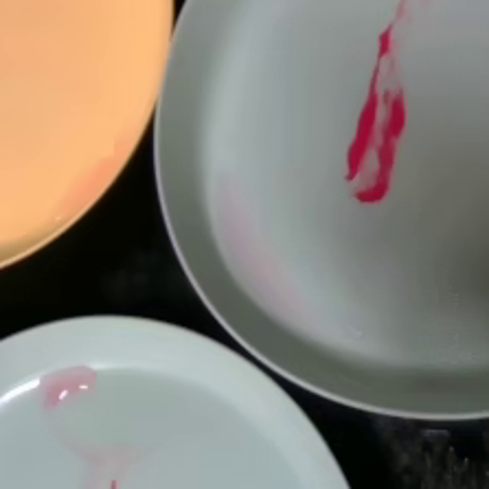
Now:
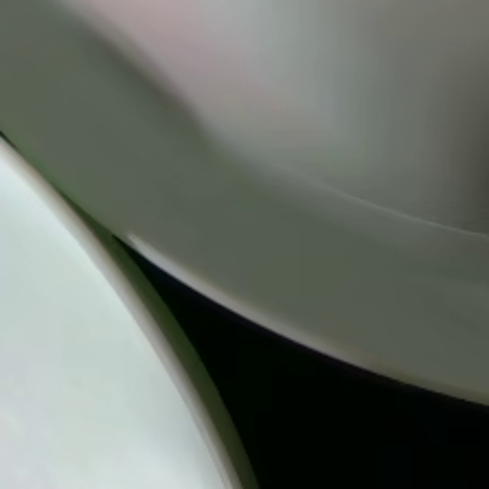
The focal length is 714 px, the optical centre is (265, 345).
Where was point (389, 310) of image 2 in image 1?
[382, 339]
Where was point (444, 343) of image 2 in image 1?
[402, 350]
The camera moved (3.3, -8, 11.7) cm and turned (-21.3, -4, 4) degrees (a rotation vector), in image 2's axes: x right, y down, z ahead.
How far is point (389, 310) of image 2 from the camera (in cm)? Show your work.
Match in image 1: (382, 339)
Lens distortion: small
Without the rotation = (382, 339) rotated by (21.3, 4, -4) degrees = (435, 46)
Disparity in y = 46 - 310 = -264 px
Pixels from centre = 46 - 345 = -299 px
Depth = (focal length * move down - pixels from centre * move ahead) / disparity = (714 * (-8) - (-299) * 11.7) / (-264) = (-5712 - (-3498.3)) / (-264) = -2213.7 / (-264) = 8.4 cm
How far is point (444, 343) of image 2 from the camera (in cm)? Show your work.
Match in image 1: (402, 350)
Lens distortion: small
Without the rotation = (402, 350) rotated by (21.3, 4, -4) degrees = (457, 57)
Disparity in y = 57 - 343 = -286 px
Pixels from centre = 57 - 345 = -288 px
Depth = (focal length * move down - pixels from centre * move ahead) / disparity = (714 * (-8) - (-288) * 11.7) / (-286) = (-5712 - (-3369.6)) / (-286) = -2342.4 / (-286) = 8.2 cm
